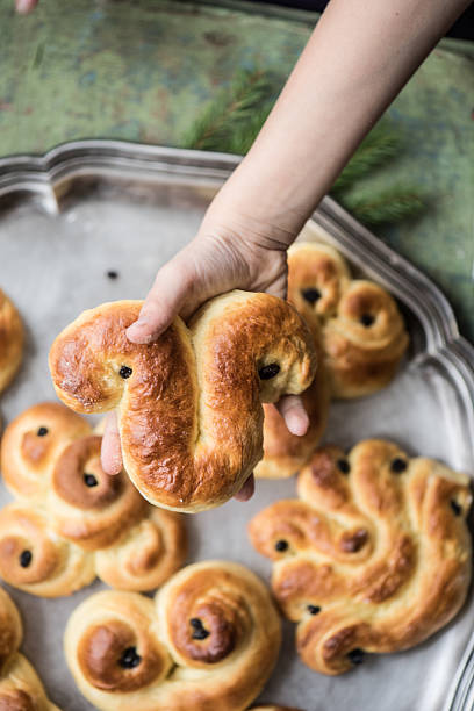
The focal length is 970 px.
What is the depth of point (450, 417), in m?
0.594
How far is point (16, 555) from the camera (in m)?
0.534
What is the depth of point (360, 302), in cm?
57.2
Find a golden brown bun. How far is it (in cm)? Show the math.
Position in the image: (187, 389)
Endpoints: (66, 403), (313, 375)
Size in pixels = √((313 − 66)² + (403 − 375)²) = 249 px
True size ≈ 11.0 cm
Depth = focal length × true size / size in pixels = 970 × 11.0 / 249 = 42.9 cm
